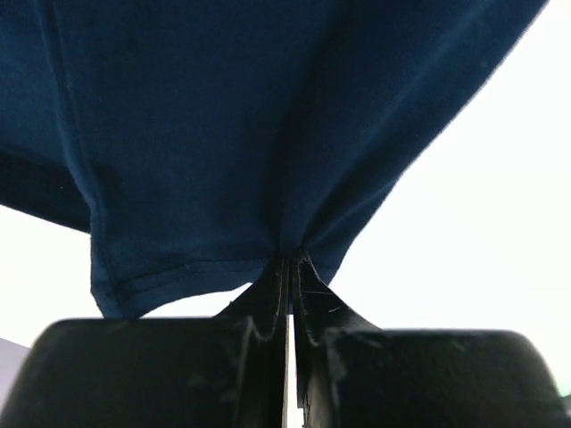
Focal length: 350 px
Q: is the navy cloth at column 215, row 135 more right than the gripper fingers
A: No
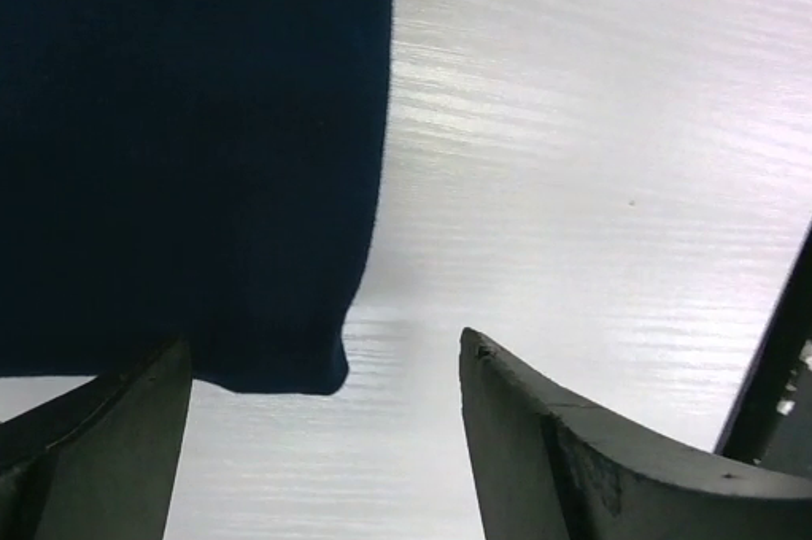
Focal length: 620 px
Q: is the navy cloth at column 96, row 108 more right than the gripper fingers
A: No
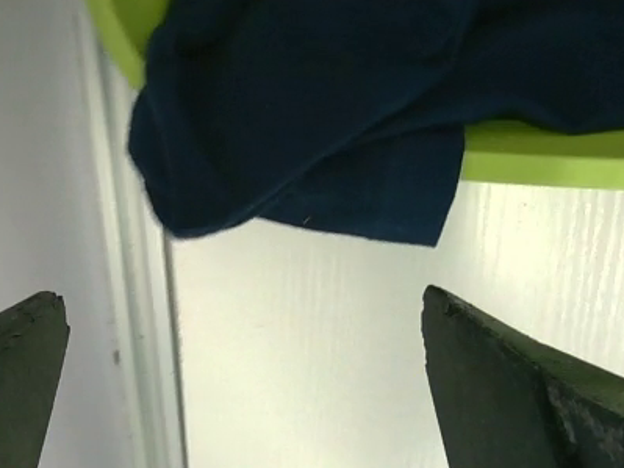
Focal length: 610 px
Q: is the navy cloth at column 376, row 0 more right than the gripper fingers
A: Yes
